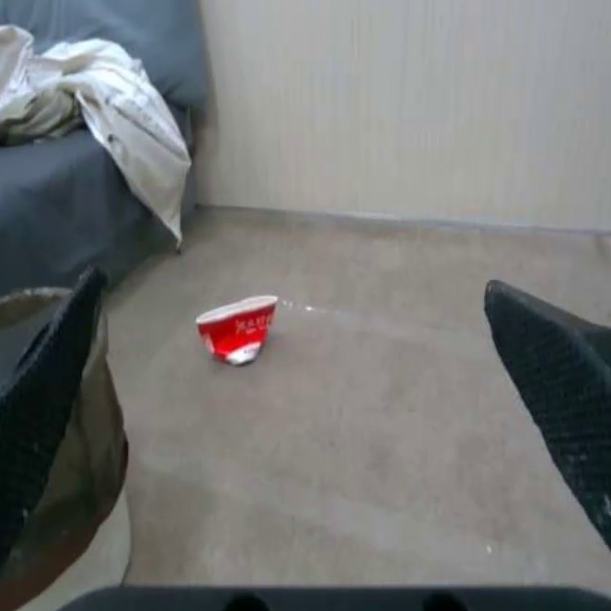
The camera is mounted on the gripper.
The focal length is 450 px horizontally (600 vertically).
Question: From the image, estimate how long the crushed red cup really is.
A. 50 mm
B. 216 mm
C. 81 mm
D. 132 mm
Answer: D

